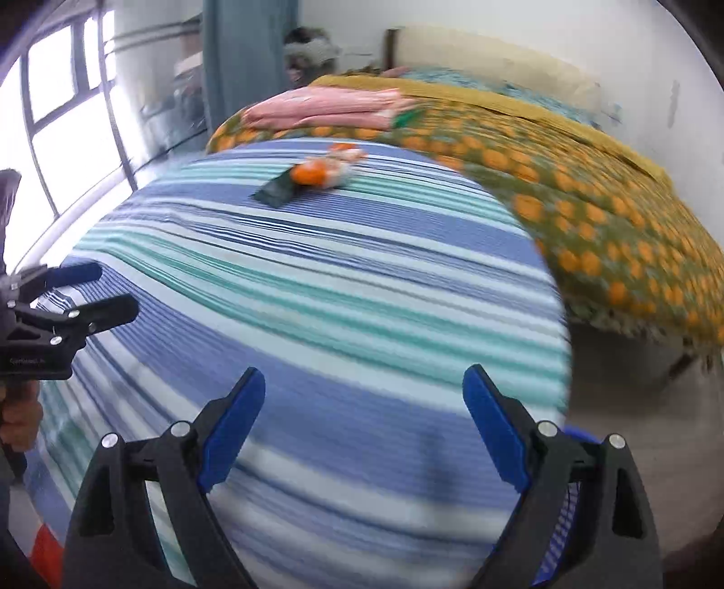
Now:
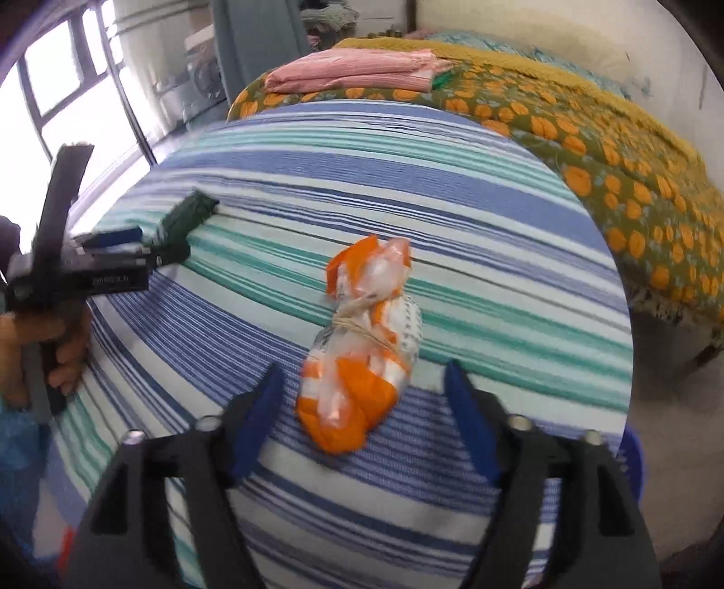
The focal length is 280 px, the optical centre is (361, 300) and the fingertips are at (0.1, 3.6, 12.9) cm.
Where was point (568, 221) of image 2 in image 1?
[502, 242]
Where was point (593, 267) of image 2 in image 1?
[522, 281]
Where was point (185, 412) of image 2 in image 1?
[168, 412]
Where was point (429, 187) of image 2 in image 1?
[374, 219]
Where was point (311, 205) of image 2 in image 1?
[270, 233]
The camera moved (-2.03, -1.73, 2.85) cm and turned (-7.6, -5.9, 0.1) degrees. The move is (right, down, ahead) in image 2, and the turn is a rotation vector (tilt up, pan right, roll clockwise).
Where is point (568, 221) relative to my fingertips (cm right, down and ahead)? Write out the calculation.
In image 1: (502, 242)
Lens distortion: too large to triangulate
Depth by eye ≈ 19.4 cm
Right of the camera ≈ 18.8 cm
Down from the camera ≈ -7.1 cm
Offset = (right, down, depth) − fingertips = (18.8, -7.1, 19.4) − (0.1, 3.6, 12.9) = (18.7, -10.7, 6.5) cm
If I closed now, would that point be between the fingertips? no
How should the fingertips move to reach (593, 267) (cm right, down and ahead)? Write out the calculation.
In image 1: (522, 281)
Lens distortion: too large to triangulate
Depth by eye ≈ 16.4 cm
Right of the camera ≈ 18.5 cm
Down from the camera ≈ -2.6 cm
Offset = (right, down, depth) − fingertips = (18.5, -2.6, 16.4) − (0.1, 3.6, 12.9) = (18.4, -6.2, 3.5) cm
If I closed now, would that point be between the fingertips? no
